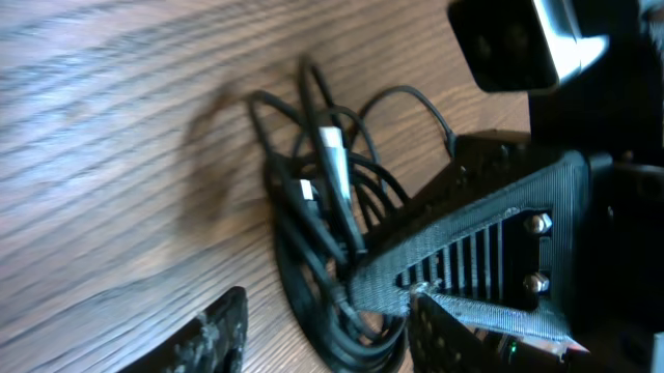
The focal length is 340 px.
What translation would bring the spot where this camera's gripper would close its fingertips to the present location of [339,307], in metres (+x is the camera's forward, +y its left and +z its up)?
(0.015, -0.003, -0.006)

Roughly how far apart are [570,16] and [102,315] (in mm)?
185

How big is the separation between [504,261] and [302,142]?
0.12 meters

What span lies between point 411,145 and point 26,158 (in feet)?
0.78

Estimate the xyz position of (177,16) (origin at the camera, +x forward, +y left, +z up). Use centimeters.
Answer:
(13.5, 6.2, 6.9)

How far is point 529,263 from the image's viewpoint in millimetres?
109

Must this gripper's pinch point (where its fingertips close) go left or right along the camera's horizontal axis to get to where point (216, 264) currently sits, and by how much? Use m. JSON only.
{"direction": "left", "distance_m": 0.054}

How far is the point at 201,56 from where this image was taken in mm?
143

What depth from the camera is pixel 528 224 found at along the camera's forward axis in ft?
0.35

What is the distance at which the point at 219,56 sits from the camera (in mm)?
149

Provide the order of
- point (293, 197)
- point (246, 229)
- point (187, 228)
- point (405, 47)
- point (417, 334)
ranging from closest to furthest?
point (417, 334), point (293, 197), point (187, 228), point (246, 229), point (405, 47)

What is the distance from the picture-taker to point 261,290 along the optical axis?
18.0 cm

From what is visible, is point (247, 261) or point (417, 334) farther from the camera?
point (247, 261)

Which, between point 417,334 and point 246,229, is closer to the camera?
point 417,334

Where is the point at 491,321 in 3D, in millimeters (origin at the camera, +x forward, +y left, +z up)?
(112, -53, -45)

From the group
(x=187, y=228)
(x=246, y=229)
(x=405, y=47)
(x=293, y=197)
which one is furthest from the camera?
(x=405, y=47)

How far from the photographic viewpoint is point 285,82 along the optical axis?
17.7 cm

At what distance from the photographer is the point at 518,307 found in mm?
111

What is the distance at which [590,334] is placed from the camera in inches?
4.31

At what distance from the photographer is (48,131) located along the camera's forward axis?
10.9 cm

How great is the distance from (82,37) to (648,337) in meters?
0.20

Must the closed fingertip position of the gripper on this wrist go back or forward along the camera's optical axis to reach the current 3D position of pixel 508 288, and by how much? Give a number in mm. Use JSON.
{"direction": "forward", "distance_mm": 17}

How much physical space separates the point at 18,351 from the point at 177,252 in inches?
2.23

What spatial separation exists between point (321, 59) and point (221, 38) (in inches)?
2.47

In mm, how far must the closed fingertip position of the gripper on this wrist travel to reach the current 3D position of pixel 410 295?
30

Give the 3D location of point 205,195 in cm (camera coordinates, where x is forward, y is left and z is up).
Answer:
(15.1, 5.7, -0.4)

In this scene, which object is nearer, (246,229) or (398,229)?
(398,229)
